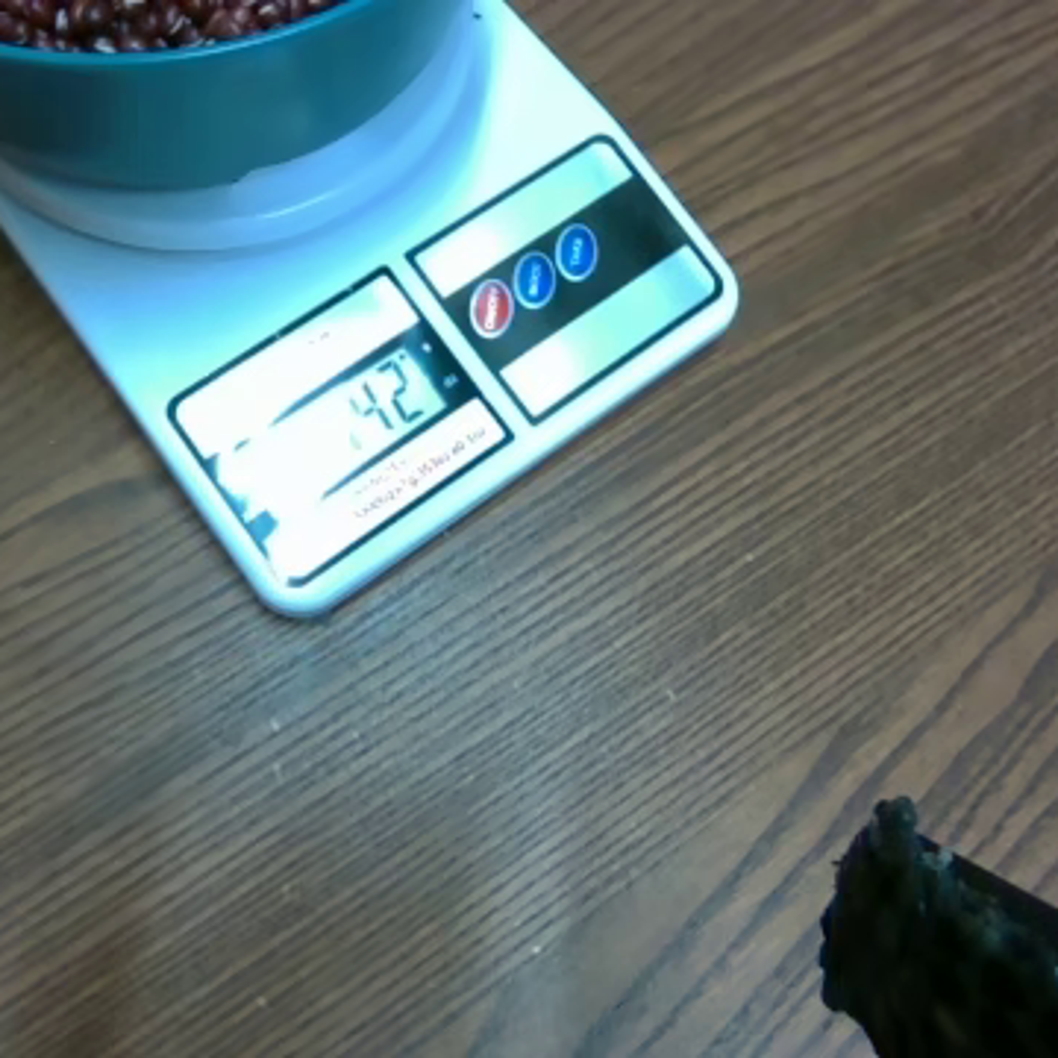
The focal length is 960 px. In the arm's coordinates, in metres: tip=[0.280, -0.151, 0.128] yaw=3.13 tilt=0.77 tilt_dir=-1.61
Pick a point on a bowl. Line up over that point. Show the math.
Bowl: at (151, 119)
Where the gripper would land: (379, 853)
Gap right in the picture ≈ -0.048 m
Gap up in the picture ≈ 0.134 m
Picture right, in the arm's axes = (cos(yaw), sin(yaw)) = (cos(3.13), sin(3.13)) = (-1.000, 0.012)
Picture up, in the arm's axes = (-sin(yaw), cos(yaw)) = (-0.012, -1.000)
Move = gap right × picture right + gap up × picture up = -0.048 × (-1.000, 0.012) + 0.134 × (-0.012, -1.000) = (0.046, -0.135) m
Goal = tip + move = (0.280, -0.151) + (0.046, -0.135) = (0.326, -0.286) m
Distance to move = √(0.046² + (-0.135)²) = 0.143 m
Lined up before moving (within 0.02 m)? 0.143 ≥ 0.02, so no
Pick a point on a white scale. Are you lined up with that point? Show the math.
White scale: at (368, 321)
Where the gripper would land: (379, 853)
Gap right in the picture ≈ -0.005 m
Gap up in the picture ≈ 0.128 m
Picture right, in the arm's axes = (cos(yaw), sin(yaw)) = (cos(3.13), sin(3.13)) = (-1.000, 0.012)
Picture up, in the arm's axes = (-sin(yaw), cos(yaw)) = (-0.012, -1.000)
Move = gap right × picture right + gap up × picture up = -0.005 × (-1.000, 0.012) + 0.128 × (-0.012, -1.000) = (0.003, -0.128) m
Goal = tip + move = (0.280, -0.151) + (0.003, -0.128) = (0.283, -0.279) m
Distance to move = √(0.003² + (-0.128)²) = 0.128 m
Lined up (within 0.02 m)? 0.128 ≥ 0.02, so no
